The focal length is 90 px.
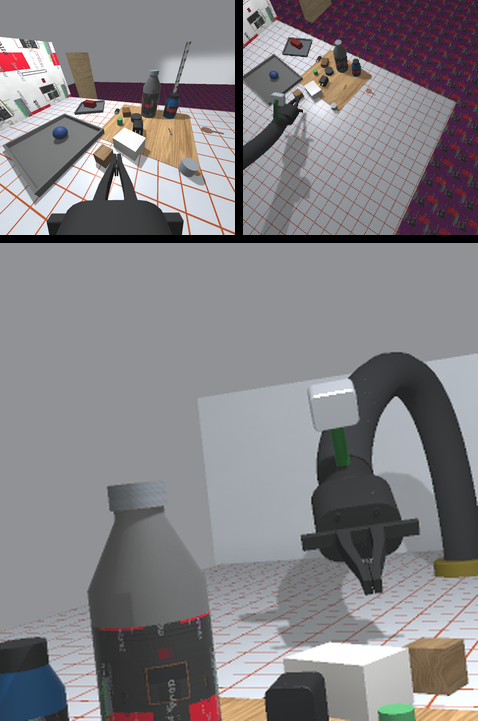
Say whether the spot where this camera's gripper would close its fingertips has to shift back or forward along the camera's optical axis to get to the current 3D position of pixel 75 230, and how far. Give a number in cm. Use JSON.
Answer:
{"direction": "back", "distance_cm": 10.9}

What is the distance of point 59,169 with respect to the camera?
0.662 ft

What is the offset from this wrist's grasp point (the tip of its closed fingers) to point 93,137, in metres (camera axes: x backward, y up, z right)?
(-0.116, 0.009, -0.072)

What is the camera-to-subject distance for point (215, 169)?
7.79 inches

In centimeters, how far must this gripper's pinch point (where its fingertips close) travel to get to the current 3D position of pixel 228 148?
30.4

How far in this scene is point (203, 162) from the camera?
0.695 feet

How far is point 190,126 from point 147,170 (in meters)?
0.230

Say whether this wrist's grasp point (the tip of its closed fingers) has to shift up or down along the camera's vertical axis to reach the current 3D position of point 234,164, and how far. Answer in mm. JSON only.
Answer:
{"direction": "down", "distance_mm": 36}

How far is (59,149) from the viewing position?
0.266 metres

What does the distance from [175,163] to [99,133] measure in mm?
218

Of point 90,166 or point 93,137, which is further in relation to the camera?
point 93,137

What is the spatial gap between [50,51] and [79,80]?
124.0cm

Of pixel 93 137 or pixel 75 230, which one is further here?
pixel 93 137

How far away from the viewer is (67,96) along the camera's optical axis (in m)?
0.633

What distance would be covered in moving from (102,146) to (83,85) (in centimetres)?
179.3

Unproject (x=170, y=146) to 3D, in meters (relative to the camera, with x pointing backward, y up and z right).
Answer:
(-0.253, -0.081, 0.148)

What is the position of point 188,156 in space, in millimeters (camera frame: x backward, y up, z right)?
(-225, -98, 177)

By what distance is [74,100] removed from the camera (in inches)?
23.26

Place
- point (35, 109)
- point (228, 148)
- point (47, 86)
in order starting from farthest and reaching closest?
point (47, 86) → point (35, 109) → point (228, 148)

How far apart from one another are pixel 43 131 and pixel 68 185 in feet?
0.819

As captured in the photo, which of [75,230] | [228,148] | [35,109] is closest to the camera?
[75,230]

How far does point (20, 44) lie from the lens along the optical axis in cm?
38.3

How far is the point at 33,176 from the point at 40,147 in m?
0.095

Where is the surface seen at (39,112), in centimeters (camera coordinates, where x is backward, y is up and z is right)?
(-48.0, 2.6, -41.5)

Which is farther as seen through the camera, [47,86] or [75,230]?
[47,86]

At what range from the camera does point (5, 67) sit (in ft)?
1.164

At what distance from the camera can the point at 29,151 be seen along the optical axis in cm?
26.7
